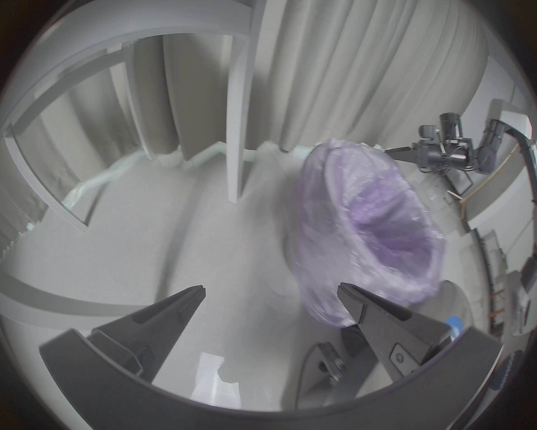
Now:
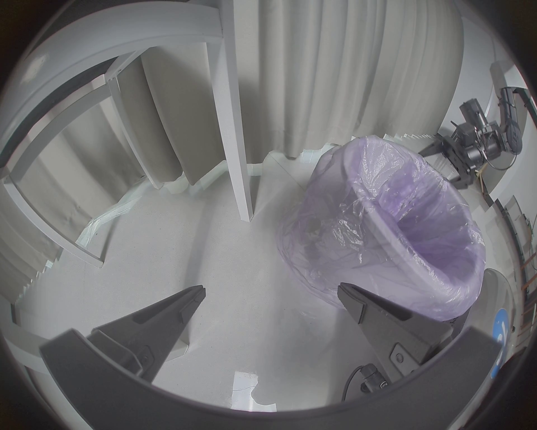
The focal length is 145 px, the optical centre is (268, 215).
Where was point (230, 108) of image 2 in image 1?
[239, 98]
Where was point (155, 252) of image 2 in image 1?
[142, 220]
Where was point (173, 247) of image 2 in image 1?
[160, 218]
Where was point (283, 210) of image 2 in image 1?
[269, 198]
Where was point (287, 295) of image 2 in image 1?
[262, 274]
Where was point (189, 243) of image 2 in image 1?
[176, 216]
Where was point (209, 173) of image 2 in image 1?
[203, 152]
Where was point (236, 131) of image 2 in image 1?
[241, 119]
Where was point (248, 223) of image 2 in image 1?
[235, 204]
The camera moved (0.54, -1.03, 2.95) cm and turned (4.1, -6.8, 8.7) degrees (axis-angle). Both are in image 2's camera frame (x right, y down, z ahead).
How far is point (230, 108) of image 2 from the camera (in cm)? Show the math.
Match in image 1: (239, 98)
Lens distortion: too large to triangulate
Depth by eye ≈ 15.4 cm
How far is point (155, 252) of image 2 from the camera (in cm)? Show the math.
Match in image 1: (142, 220)
Lens distortion: too large to triangulate
Depth by eye ≈ 31.6 cm
